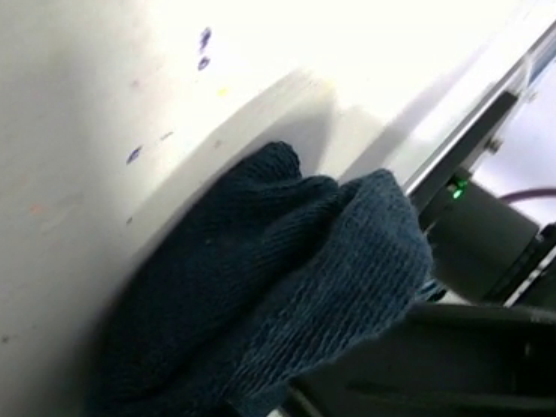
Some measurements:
gripper opening for the fabric: 33 mm
max dimension of the fabric: 71 mm
